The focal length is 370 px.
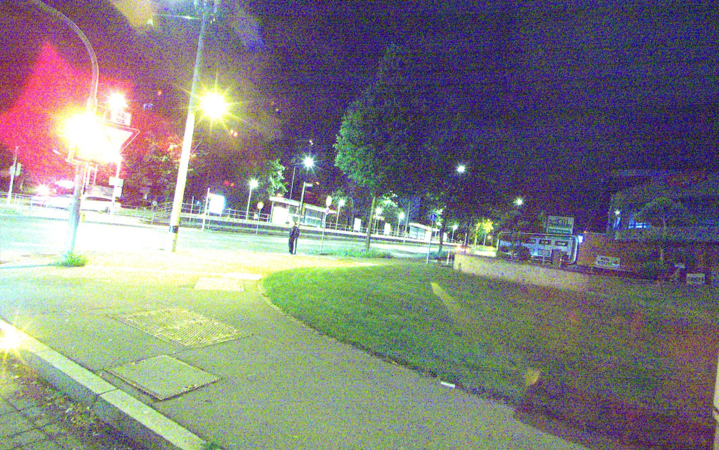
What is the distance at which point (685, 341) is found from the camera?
5.16 m

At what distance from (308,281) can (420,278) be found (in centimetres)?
260

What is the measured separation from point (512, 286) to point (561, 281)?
1545 mm

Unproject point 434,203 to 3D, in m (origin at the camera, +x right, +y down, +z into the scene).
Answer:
(7.24, -3.01, 36.51)

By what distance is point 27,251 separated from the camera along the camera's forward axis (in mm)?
10218

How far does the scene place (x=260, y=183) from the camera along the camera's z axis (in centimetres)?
5873

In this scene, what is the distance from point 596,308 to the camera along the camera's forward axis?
19.8 feet

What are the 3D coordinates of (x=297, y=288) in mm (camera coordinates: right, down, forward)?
(-1318, 1062, 7601)

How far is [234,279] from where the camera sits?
8860mm

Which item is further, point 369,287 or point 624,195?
point 624,195

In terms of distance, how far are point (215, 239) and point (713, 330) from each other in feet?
73.9

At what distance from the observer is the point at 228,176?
62.5 metres

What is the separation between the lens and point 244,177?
59671mm

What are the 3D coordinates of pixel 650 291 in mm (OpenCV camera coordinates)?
(7406, 1392, 9450)

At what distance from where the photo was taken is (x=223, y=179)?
6408cm

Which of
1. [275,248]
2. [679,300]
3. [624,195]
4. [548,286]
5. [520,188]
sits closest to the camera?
[548,286]

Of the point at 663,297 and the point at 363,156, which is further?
the point at 363,156

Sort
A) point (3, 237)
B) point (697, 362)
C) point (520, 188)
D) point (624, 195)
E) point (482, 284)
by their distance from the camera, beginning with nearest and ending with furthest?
1. point (697, 362)
2. point (482, 284)
3. point (3, 237)
4. point (624, 195)
5. point (520, 188)

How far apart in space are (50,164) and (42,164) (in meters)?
0.88

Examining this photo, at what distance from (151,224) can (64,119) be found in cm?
2819

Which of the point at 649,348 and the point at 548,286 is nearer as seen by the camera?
the point at 649,348

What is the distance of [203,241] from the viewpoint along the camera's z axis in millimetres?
20573

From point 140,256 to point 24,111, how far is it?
149 ft
